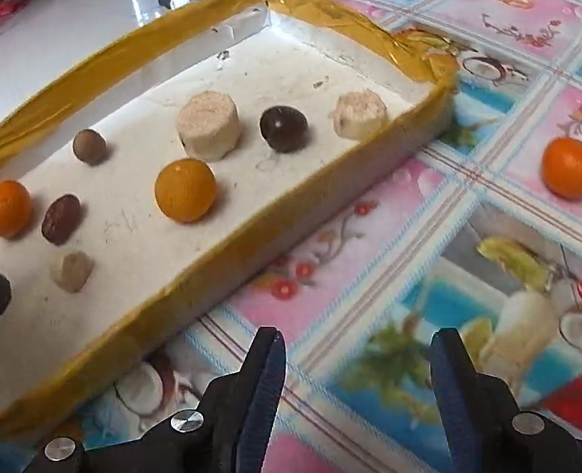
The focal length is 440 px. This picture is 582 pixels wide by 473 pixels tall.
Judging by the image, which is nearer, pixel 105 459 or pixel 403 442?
pixel 105 459

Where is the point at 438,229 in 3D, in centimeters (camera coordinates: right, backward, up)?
(7.1, -20.4, 0.3)

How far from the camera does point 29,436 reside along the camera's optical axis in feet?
0.495

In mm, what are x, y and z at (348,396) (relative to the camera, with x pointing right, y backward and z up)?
(21, -163, -63)

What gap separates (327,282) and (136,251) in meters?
0.100

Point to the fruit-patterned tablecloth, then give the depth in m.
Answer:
(536, 50), 0.293 m

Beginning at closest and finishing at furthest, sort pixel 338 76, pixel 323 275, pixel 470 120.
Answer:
pixel 323 275 < pixel 470 120 < pixel 338 76

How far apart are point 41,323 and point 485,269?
221mm

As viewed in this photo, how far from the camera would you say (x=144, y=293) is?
20.1 cm

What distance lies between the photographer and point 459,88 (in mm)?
268

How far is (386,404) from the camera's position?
0.159 metres

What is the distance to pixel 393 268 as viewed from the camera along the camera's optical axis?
0.194 metres

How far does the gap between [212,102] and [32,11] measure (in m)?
3.648

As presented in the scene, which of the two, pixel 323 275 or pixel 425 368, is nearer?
pixel 425 368

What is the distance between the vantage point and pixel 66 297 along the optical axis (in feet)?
0.675

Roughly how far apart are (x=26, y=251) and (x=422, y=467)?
0.235m

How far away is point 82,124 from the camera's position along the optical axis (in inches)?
10.97

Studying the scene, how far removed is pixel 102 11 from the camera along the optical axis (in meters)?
2.371
